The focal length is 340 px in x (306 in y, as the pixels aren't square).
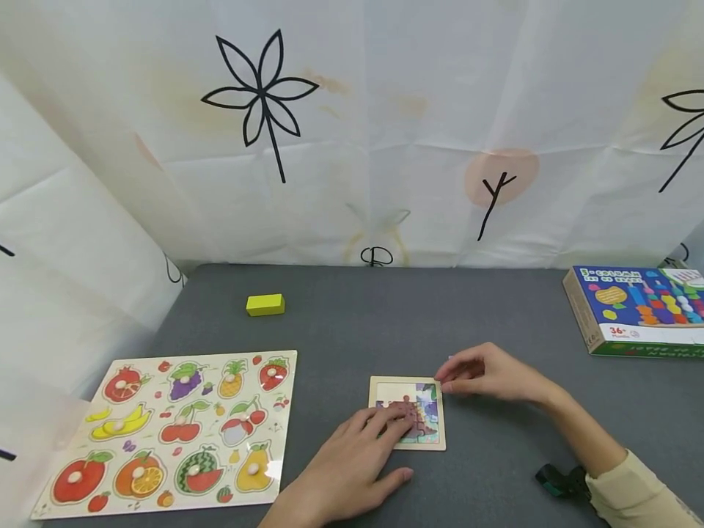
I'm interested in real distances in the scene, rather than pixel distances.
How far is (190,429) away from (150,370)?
0.14m

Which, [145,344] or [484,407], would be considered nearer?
[484,407]

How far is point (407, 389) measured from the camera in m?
0.52

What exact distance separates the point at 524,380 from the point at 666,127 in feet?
1.37

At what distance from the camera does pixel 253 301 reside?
0.65 m

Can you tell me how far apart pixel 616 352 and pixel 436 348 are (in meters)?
0.28

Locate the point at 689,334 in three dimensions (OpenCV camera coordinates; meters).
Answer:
(0.515, 0.120, 0.472)

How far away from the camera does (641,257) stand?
608mm

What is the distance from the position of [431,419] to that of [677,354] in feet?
1.33

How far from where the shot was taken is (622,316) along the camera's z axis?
1.662 feet

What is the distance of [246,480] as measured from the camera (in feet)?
1.51

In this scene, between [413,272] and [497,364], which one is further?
[413,272]

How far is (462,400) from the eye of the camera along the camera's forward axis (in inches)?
19.38

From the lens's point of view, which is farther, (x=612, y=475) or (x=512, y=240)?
(x=512, y=240)

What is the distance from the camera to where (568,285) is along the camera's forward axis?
0.60 m

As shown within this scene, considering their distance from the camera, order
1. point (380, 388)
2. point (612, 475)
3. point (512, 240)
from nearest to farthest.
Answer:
point (612, 475) → point (380, 388) → point (512, 240)

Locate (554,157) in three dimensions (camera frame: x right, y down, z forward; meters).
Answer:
(0.295, -0.172, 0.470)

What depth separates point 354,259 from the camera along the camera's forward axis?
71.8 cm

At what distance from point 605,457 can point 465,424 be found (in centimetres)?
17.4

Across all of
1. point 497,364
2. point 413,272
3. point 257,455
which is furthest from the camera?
point 413,272

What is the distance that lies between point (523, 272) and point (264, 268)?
0.55 m

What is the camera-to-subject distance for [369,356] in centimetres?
56.5

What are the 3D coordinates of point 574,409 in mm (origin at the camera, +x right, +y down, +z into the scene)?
(250, 182, 362)
